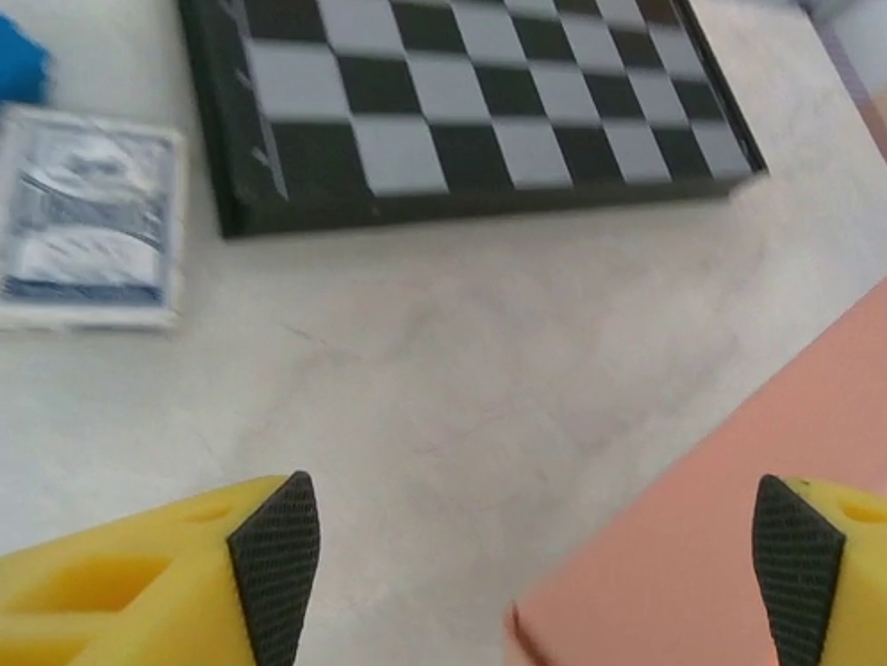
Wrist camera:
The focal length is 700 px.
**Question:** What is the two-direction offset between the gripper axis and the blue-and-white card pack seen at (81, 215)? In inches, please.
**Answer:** Left 7.0 inches, then down 1.4 inches.

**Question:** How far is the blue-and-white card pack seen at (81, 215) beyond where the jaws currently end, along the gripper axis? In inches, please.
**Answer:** Approximately 7.2 inches.

